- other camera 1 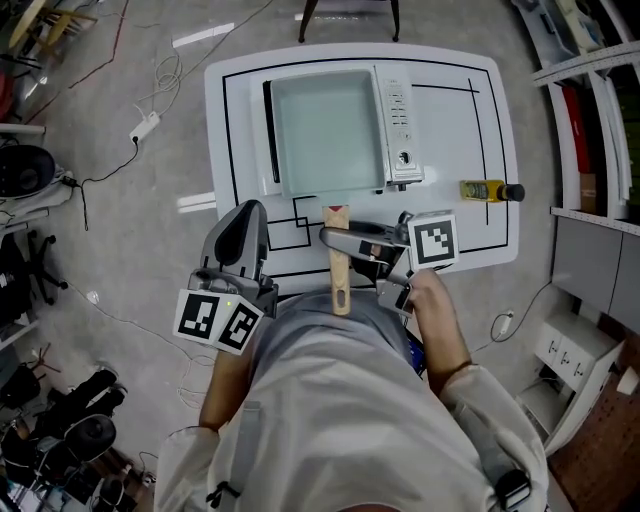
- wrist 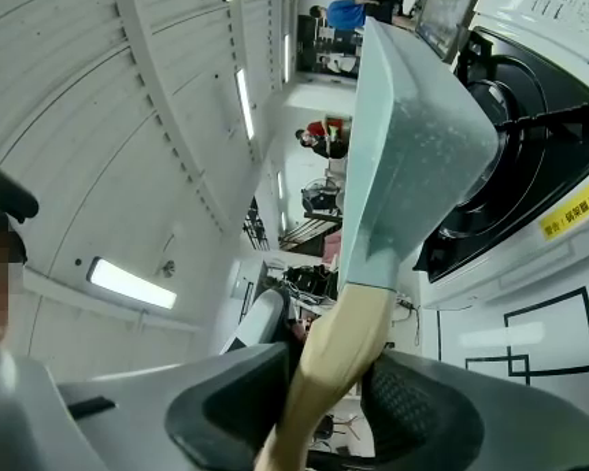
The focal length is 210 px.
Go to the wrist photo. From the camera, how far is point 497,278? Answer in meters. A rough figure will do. 0.1
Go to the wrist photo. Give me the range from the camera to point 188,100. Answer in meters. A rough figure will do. 2.4
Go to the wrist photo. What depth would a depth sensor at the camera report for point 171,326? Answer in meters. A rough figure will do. 2.5
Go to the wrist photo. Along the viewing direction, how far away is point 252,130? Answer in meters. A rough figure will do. 3.6
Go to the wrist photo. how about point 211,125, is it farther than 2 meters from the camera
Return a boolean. true
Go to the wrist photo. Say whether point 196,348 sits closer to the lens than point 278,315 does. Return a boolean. false
